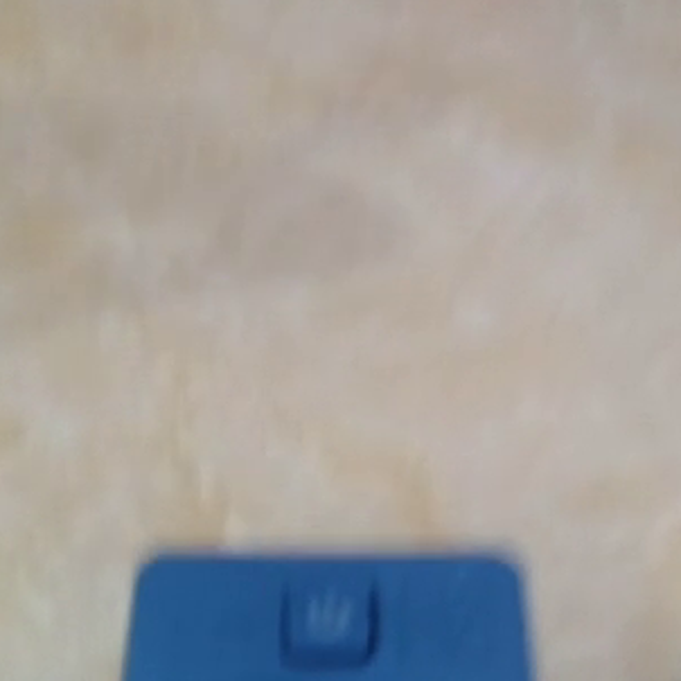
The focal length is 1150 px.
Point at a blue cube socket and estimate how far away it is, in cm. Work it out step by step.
Pixel: (251, 648)
Edge pixels: (129, 649), (528, 649)
Apparent size = 528 − 129 = 399 px
Physical size ≈ 5.7 cm
Distance = focal length × physical size / apparent size = 1150 × 5.7 / 399 = 16.4 cm
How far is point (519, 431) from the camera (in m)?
0.297
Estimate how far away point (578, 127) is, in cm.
39.0
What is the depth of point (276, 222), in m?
0.345
